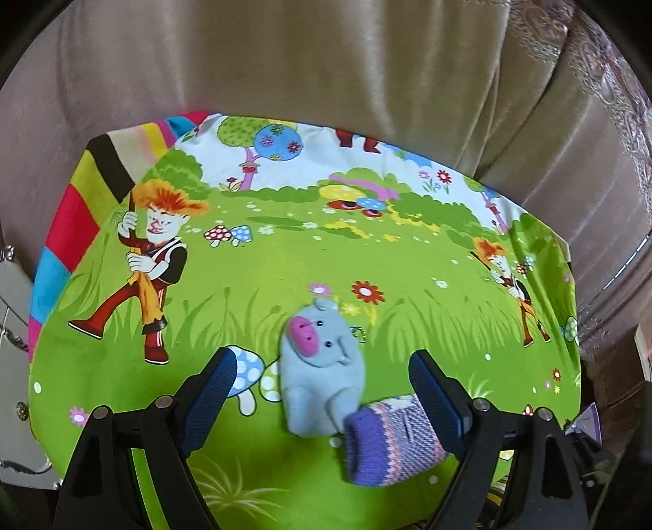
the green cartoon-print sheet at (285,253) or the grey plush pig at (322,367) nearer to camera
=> grey plush pig
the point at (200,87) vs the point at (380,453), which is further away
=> point at (200,87)
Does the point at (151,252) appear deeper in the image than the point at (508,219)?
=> No.
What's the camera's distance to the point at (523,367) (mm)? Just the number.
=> 271
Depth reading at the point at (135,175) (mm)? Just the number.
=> 248
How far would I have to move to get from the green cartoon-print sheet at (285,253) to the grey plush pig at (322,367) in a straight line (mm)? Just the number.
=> 151
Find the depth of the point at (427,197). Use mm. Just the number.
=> 504
